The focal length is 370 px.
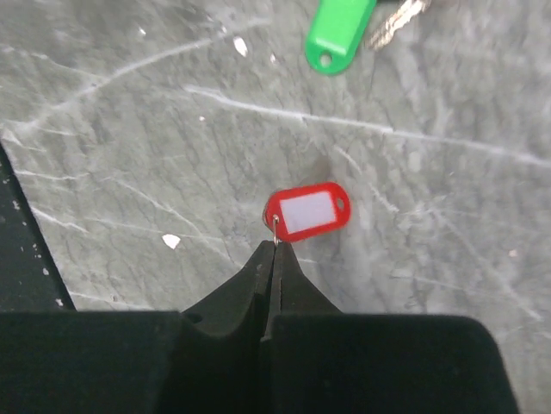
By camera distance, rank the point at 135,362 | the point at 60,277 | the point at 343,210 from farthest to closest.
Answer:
the point at 60,277
the point at 343,210
the point at 135,362

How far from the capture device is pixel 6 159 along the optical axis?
199 mm

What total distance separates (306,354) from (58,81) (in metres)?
0.20

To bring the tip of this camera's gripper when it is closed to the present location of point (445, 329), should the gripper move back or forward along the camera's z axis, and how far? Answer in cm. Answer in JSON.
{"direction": "back", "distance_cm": 11.7}

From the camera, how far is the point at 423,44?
16.2cm

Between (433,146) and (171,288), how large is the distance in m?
0.16

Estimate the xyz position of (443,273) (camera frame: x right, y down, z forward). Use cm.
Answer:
(9.1, 3.6, 19.8)

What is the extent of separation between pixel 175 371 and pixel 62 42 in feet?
0.63

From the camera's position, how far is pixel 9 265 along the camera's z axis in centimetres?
22.0

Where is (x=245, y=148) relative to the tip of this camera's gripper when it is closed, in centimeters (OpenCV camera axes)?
(-1.4, -4.7, 3.6)

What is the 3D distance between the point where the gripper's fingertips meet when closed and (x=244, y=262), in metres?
0.06

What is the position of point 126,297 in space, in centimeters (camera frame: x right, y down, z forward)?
(-8.7, 5.3, 22.2)

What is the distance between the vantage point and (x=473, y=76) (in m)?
0.16

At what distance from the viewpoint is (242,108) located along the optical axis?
0.587 ft

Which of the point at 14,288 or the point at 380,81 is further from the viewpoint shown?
the point at 14,288

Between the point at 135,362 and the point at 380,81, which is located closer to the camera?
the point at 135,362

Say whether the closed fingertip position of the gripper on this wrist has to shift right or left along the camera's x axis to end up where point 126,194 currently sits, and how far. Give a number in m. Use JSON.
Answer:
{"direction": "left", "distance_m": 0.078}

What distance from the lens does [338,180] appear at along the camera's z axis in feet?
0.61

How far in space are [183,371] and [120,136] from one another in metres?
0.18

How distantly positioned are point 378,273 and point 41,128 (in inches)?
7.51

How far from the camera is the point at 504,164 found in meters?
0.18

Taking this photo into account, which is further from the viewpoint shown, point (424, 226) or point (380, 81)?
point (424, 226)

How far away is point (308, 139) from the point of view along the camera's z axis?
7.12 inches

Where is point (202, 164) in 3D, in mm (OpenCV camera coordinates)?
(-36, -22, 190)

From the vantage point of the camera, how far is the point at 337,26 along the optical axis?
6.22 inches

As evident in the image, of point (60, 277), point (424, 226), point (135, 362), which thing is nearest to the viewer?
point (135, 362)

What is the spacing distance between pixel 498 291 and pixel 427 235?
0.05 metres
